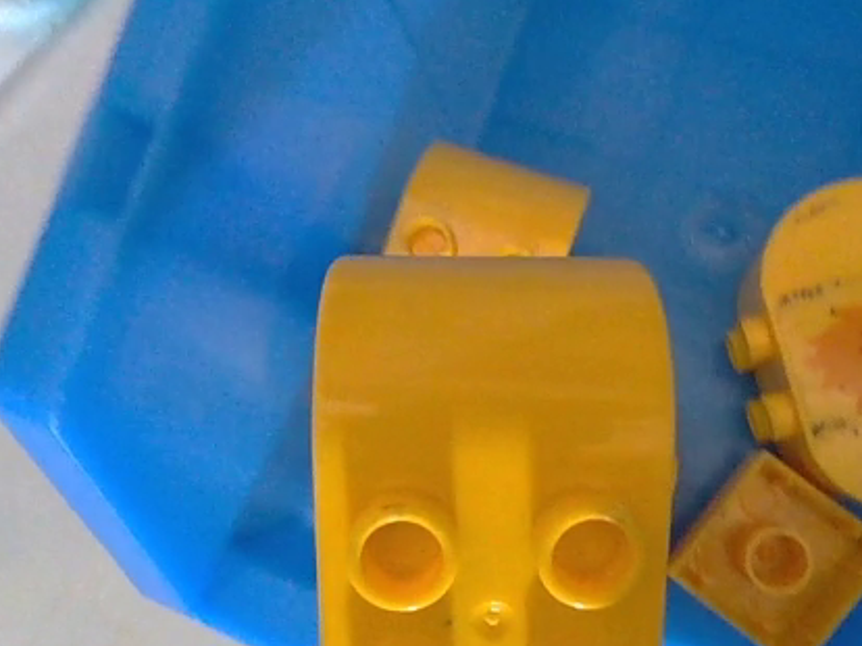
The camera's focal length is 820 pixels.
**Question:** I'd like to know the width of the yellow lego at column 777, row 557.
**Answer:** About 3 cm.

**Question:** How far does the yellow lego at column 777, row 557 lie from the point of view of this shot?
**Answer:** Close to 16 cm.

